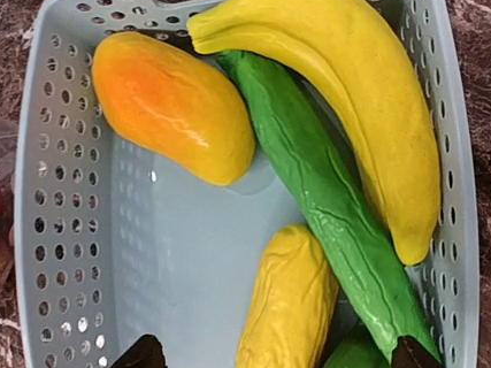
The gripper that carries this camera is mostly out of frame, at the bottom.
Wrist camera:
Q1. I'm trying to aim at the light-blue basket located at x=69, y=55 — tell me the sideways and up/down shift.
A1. left 12.6 centimeters and up 5.3 centimeters

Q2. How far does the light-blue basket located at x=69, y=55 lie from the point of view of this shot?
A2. 20.9 centimeters

